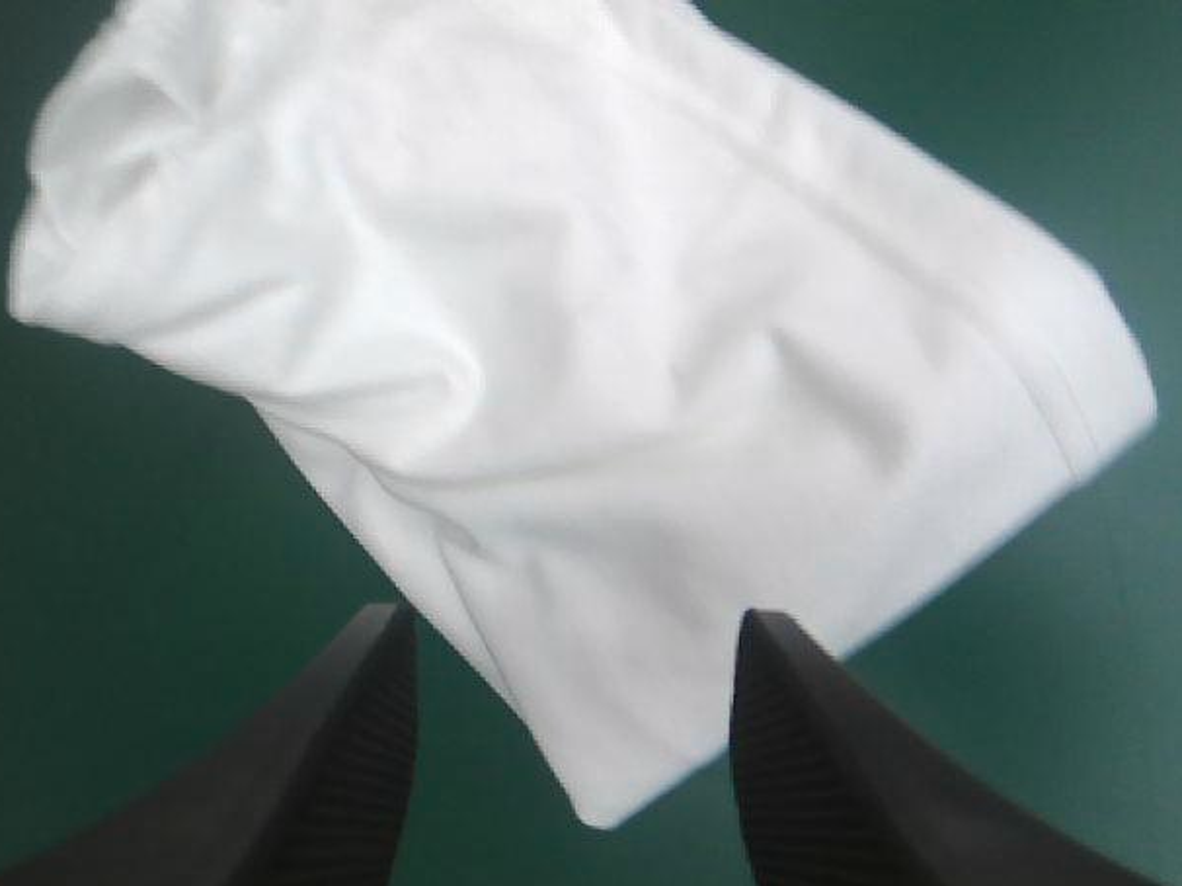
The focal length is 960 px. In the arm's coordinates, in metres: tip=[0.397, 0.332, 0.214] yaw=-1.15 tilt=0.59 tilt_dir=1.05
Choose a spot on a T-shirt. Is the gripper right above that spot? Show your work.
T-shirt: pixel (586, 373)
Spot straight below the gripper: (753, 607)
Gap right in the image ≈ -0.043 m
Gap up in the image ≈ 0.060 m
Image right, in the arm's axes = (cos(yaw), sin(yaw)) = (cos(-1.15), sin(-1.15)) = (0.408, -0.913)
Image up, in the arm's axes = (-sin(yaw), cos(yaw)) = (0.913, 0.408)
Move = gap right × image right + gap up × image up = -0.043 × (0.408, -0.913) + 0.060 × (0.913, 0.408) = (0.037, 0.064) m
Target = tip + move = (0.397, 0.332) + (0.037, 0.064) = (0.434, 0.396) m
Distance to move = √(0.037² + 0.064²) = 0.074 m
Lined up (within 0.02 m)? 0.074 ≥ 0.02, so no
